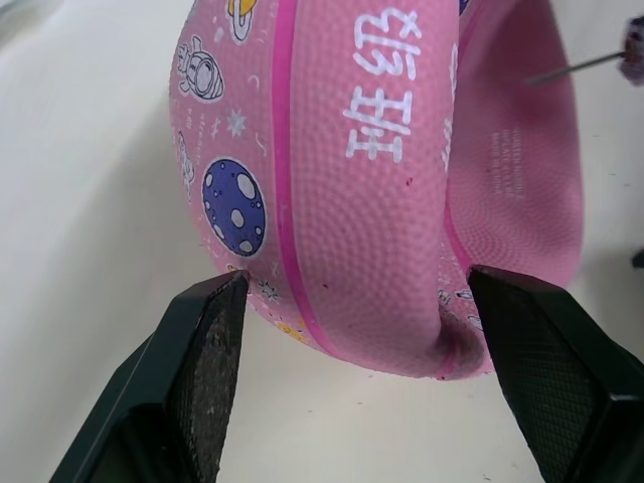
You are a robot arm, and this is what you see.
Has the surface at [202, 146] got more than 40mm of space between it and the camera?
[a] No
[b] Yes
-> [b]
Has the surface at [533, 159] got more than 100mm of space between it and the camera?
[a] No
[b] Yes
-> [b]
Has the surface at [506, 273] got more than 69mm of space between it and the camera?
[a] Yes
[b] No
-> [a]
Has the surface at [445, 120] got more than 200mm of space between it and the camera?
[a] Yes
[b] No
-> [b]
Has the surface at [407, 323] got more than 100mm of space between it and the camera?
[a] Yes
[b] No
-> [b]
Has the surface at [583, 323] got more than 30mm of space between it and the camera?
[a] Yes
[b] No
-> [a]
